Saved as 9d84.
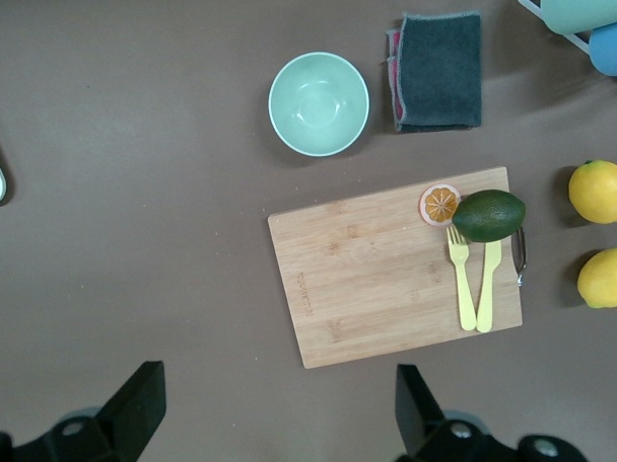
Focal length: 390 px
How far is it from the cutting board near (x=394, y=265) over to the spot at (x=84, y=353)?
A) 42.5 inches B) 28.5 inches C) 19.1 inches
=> C
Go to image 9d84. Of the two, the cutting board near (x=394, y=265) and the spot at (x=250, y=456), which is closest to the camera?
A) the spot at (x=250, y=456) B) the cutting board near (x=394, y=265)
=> B
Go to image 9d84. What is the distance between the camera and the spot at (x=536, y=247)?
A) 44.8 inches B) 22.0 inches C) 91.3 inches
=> B
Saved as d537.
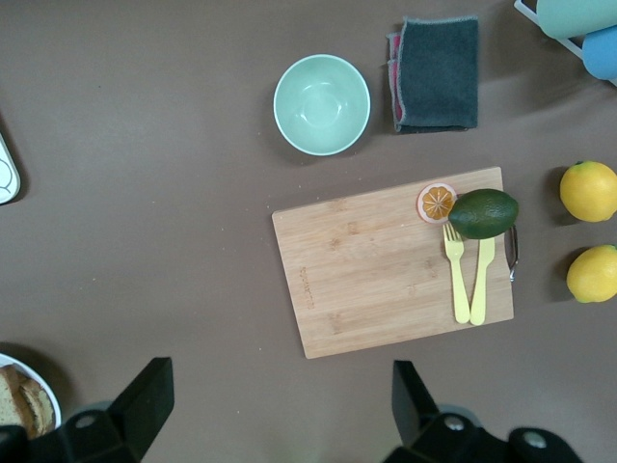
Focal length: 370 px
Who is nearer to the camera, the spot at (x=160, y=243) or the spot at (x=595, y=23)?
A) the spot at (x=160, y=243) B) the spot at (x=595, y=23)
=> B
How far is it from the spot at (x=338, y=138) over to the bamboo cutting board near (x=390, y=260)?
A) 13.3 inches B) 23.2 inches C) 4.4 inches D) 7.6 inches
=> D
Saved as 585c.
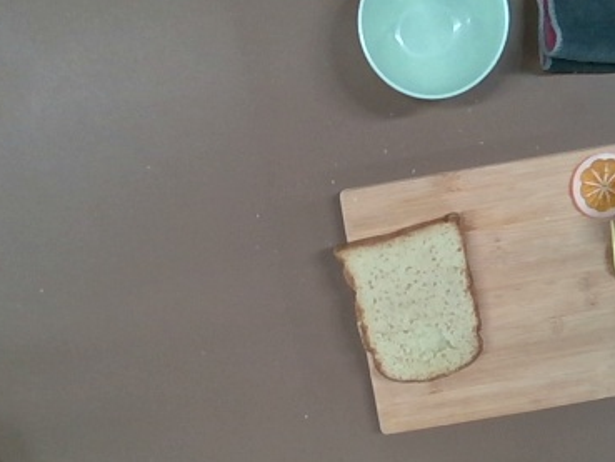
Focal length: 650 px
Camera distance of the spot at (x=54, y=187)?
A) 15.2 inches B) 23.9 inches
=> B
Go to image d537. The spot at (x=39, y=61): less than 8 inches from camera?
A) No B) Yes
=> A
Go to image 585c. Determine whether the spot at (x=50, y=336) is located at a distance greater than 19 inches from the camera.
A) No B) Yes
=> B
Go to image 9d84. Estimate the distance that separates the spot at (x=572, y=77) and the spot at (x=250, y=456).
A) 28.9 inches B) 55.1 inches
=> A
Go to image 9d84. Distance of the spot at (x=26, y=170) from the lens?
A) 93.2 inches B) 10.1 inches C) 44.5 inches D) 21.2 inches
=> D
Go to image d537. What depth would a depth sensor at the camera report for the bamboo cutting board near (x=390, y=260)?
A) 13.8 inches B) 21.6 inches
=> B
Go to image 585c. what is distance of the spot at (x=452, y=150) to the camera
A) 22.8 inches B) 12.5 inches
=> A
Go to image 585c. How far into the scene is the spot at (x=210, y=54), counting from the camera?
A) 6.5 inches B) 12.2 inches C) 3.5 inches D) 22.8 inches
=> D
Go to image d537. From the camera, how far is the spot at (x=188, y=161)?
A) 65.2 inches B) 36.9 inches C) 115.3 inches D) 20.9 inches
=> D
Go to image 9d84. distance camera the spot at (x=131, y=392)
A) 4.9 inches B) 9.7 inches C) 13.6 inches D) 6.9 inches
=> A
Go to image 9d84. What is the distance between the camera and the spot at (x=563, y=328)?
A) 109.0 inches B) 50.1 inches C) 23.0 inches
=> C
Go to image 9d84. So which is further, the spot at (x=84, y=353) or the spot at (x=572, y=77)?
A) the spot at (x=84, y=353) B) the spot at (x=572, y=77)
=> A
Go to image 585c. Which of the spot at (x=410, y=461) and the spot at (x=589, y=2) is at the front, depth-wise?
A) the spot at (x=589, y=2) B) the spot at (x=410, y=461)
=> A
